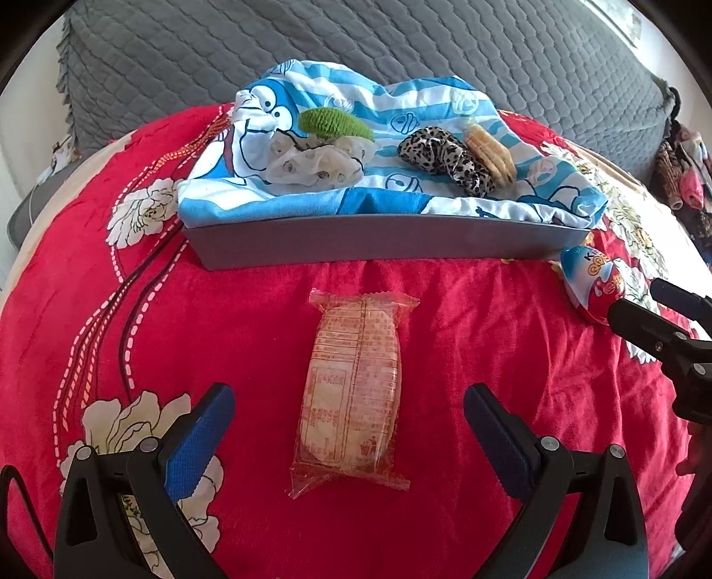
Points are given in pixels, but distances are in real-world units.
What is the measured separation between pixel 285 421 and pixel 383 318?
67mm

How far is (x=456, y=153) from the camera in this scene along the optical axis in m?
0.185

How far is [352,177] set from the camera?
6.73 inches

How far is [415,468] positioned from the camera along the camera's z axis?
0.106 m

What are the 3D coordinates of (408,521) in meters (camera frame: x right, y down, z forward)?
(0.025, 0.095, 0.092)

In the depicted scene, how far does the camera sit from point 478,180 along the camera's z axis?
7.43 inches

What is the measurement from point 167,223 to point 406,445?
0.749 feet

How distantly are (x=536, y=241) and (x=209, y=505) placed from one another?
0.836ft

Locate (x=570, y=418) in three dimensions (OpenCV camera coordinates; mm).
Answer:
(126, 65, 111)

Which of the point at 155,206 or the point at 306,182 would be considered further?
the point at 155,206

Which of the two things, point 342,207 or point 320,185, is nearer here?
point 342,207

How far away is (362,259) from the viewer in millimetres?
173

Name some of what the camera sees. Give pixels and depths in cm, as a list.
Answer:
- wrapped cracker packet (352, 391): 10.9 cm
- leopard scrunchie (445, 157): 19.4 cm
- white scrunchie (313, 162): 15.7 cm
- blue cartoon cloth (392, 106): 24.6 cm
- grey tray (378, 244): 16.2 cm
- green scrunchie (333, 122): 16.5 cm

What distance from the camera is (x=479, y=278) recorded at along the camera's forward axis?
0.166 metres

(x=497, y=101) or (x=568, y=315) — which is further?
(x=497, y=101)

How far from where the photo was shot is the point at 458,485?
0.100 meters

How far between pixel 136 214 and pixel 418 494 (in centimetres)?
28.9

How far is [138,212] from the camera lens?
18.1 cm
